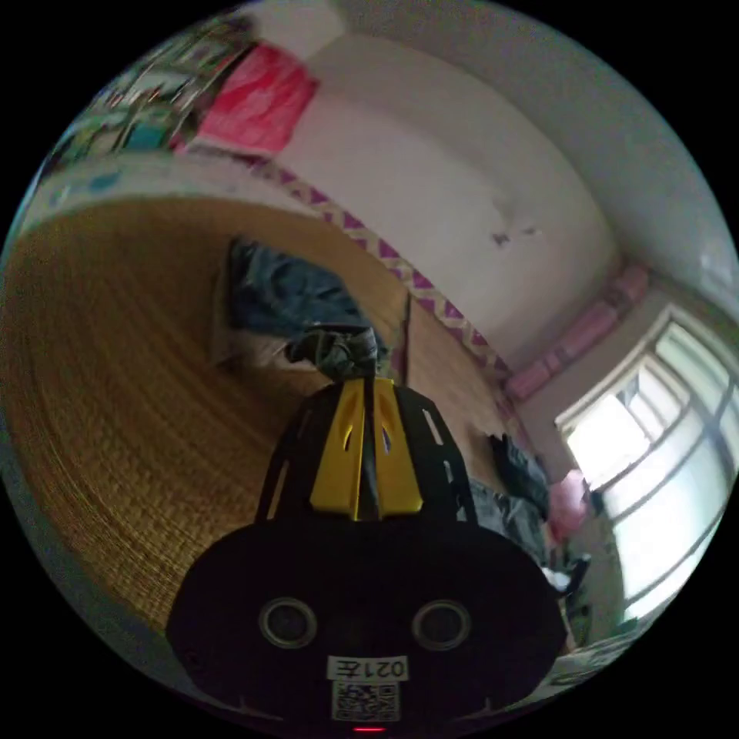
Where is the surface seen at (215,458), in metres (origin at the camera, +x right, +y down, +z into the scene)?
(-0.194, 0.101, 0.213)

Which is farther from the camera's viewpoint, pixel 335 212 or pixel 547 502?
pixel 335 212

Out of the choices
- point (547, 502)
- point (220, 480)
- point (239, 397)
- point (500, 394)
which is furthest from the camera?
point (500, 394)

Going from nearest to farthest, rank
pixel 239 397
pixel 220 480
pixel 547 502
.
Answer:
pixel 220 480
pixel 239 397
pixel 547 502

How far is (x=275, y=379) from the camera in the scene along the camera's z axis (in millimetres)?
347

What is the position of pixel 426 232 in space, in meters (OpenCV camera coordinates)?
(0.430, -1.157, 1.534)

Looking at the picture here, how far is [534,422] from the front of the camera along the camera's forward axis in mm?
1626

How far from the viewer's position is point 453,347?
5.037 feet

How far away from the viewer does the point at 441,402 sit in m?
0.769

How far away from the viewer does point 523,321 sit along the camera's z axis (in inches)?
69.65

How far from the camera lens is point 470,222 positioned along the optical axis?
141.5 cm

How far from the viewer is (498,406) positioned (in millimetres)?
1428

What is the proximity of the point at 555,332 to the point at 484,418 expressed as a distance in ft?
5.159

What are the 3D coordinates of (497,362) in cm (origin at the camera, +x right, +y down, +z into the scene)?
(127.5, -13.3, 204.8)

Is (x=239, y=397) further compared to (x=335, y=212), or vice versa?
(x=335, y=212)

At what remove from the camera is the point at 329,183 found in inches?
53.59

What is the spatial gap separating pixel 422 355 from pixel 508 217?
1538mm

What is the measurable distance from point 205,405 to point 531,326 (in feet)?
7.819

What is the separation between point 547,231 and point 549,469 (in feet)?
6.465

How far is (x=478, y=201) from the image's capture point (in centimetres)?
129.3

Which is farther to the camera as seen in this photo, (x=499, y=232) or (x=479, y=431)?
(x=499, y=232)

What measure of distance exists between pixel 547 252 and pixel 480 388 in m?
1.413

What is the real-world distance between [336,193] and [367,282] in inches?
43.52
